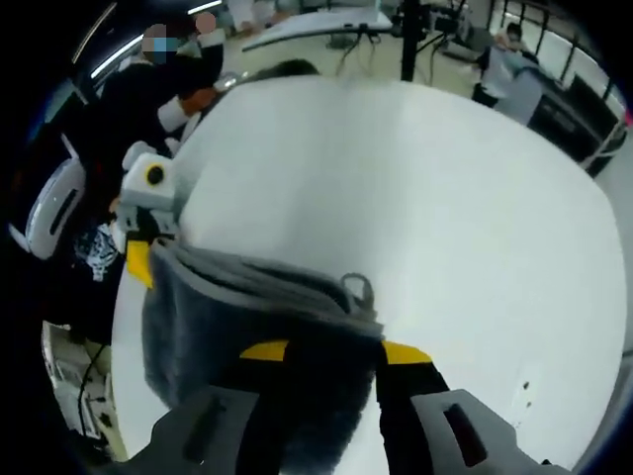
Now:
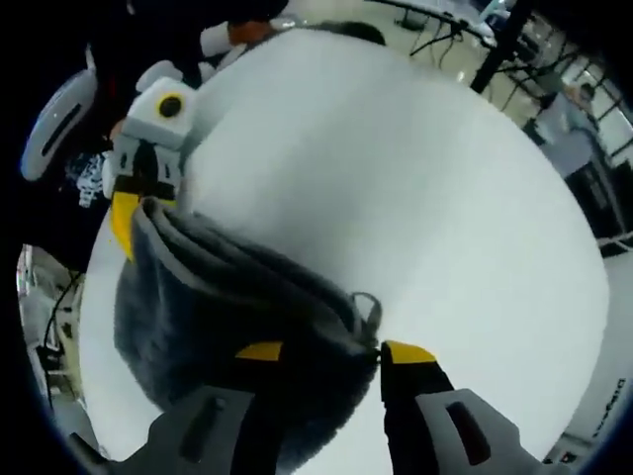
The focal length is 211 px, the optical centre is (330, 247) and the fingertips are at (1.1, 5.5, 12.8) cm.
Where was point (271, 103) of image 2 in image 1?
[234, 153]
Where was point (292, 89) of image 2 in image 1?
[247, 137]
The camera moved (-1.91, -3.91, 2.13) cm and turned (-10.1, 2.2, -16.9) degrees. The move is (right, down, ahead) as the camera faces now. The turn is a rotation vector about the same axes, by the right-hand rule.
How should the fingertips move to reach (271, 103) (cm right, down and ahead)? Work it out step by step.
Same point in image 1: (234, 153)
Lens distortion: too large to triangulate
Estimated depth ≈ 19.7 cm
Right of the camera ≈ -7.0 cm
Down from the camera ≈ -16.9 cm
From the fingertips = (right, down, depth) - fingertips = (-7.0, -16.9, 19.7) - (1.1, 5.5, 12.8) = (-8.1, -22.4, 6.9) cm
Is that point where the fingertips would close? no
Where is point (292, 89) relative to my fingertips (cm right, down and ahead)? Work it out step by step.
Same point in image 1: (247, 137)
Lens distortion: too large to triangulate
Estimated depth ≈ 20.3 cm
Right of the camera ≈ -4.8 cm
Down from the camera ≈ -19.5 cm
From the fingertips = (right, down, depth) - fingertips = (-4.8, -19.5, 20.3) - (1.1, 5.5, 12.8) = (-5.9, -25.0, 7.5) cm
Is that point where the fingertips would close? no
